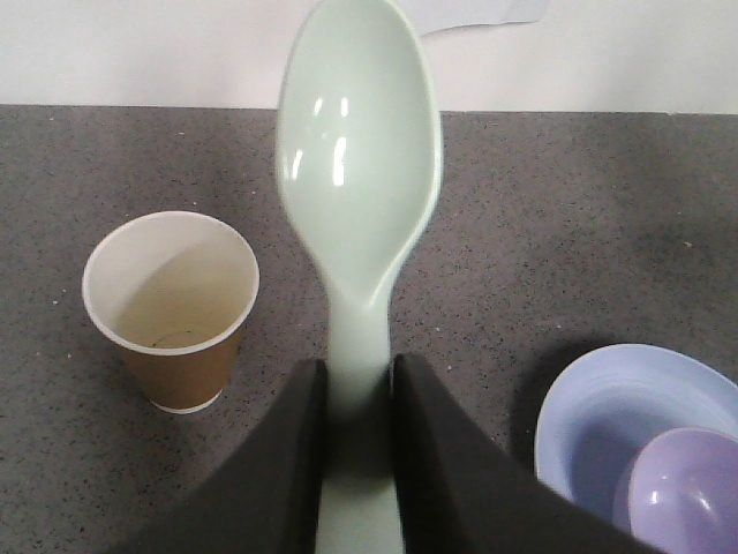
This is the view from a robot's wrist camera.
Can the hand, opened 20 centimeters, get around the cup? Answer: yes
What distance separates the cup from the camera? Answer: ~36 centimeters
Give me the direct distance from the spoon at pixel (360, 149) to the cup at pixel (170, 282). Answer: ~27 centimeters
what depth is the spoon at pixel (360, 149) at Answer: ~13 centimeters
